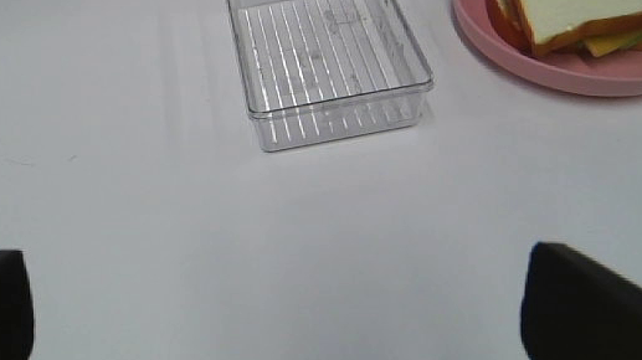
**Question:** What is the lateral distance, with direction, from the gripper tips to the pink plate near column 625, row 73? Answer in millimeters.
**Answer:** Right by 272 mm.

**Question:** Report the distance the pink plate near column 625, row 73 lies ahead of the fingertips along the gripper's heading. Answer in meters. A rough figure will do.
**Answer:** 0.35 m.

